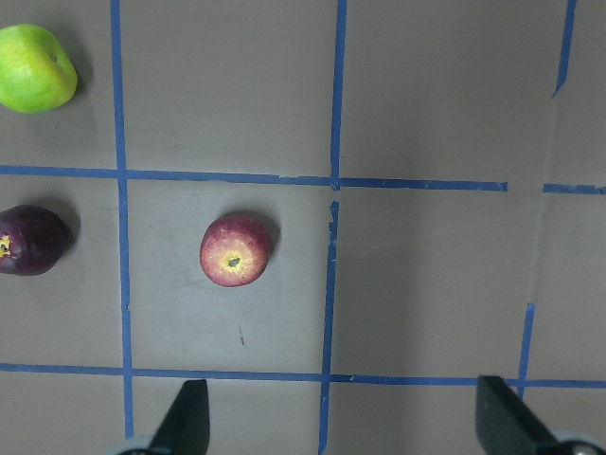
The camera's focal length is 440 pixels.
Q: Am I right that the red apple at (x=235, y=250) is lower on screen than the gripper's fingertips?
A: No.
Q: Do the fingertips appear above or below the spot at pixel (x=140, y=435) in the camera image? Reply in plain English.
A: In the camera image, the fingertips are above the spot at pixel (x=140, y=435).
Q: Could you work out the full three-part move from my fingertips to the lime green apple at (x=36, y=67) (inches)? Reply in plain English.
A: Go 10.5 inches to the left, 7.0 inches up and 10.6 inches forward.
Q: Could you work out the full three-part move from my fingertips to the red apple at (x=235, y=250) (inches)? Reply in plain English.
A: Go 3.4 inches to the left, 0.1 inches up and 11.3 inches forward.
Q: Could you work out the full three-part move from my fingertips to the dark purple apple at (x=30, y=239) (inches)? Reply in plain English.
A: Go 11.4 inches to the left, 0.6 inches up and 11.1 inches forward.
